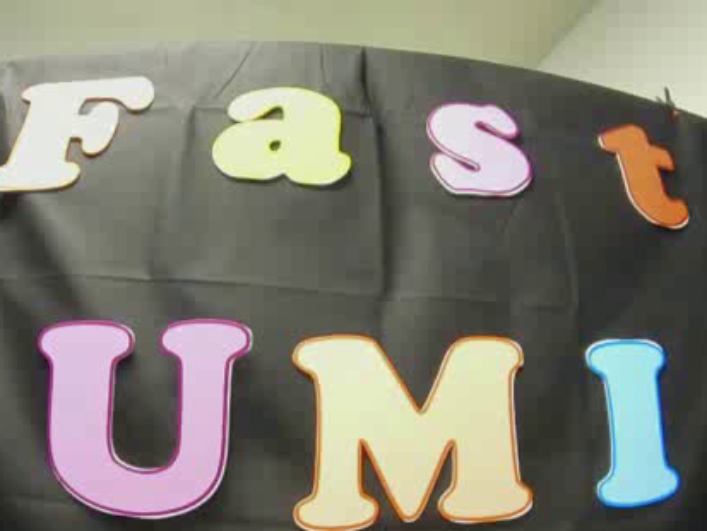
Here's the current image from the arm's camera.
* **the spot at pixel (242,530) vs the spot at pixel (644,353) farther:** spot at pixel (644,353)
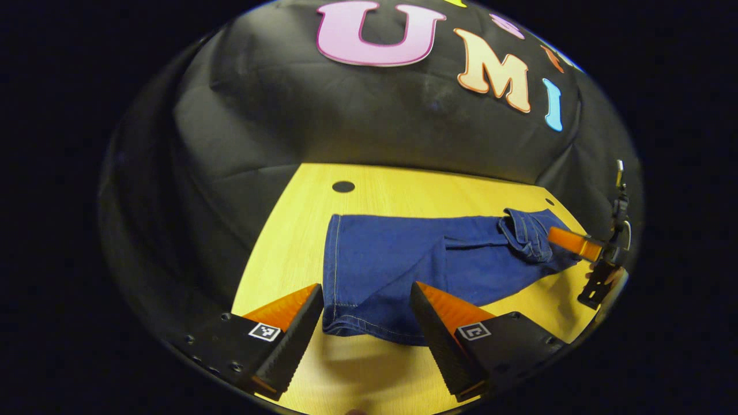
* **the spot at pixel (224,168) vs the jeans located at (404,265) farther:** spot at pixel (224,168)
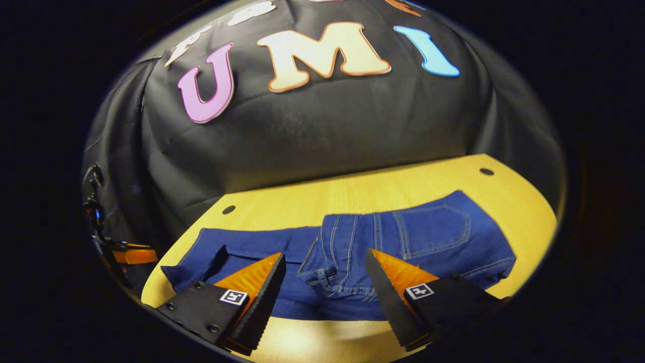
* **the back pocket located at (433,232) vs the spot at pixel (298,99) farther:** spot at pixel (298,99)
